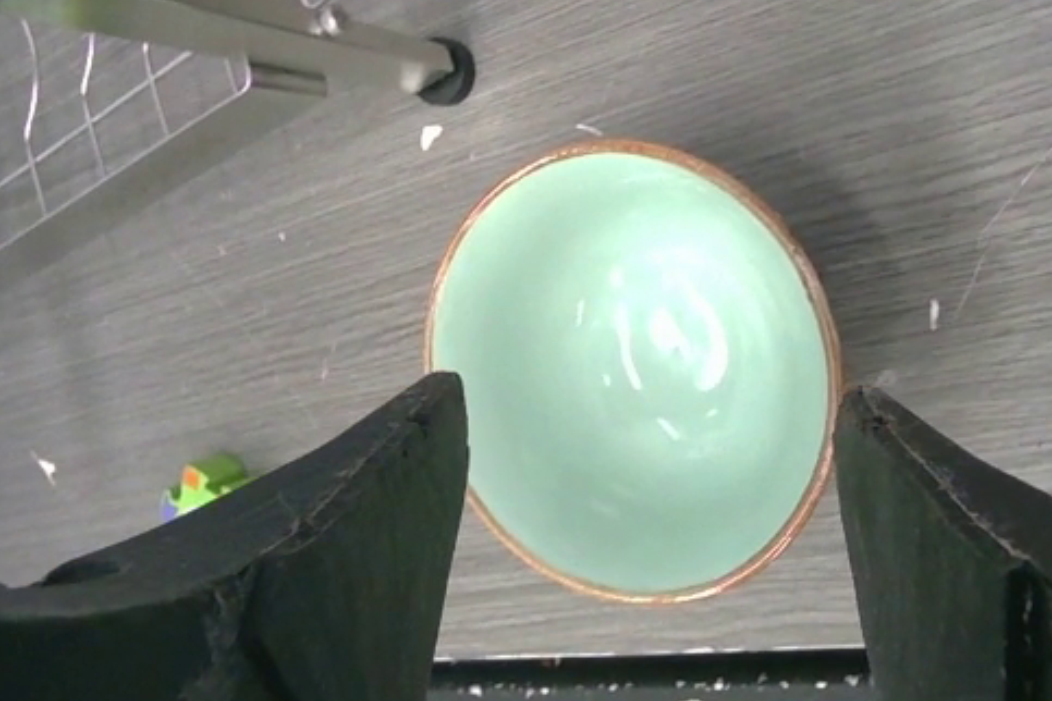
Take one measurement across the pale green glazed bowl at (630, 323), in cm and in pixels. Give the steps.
Actual span ≈ 11.8 cm
Opposite edges: (568, 149), (710, 595)
Apparent span = √((710 - 568)² + (595 - 149)²) = 468 px
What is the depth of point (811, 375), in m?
0.234
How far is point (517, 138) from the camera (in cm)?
32.0
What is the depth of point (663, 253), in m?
0.275
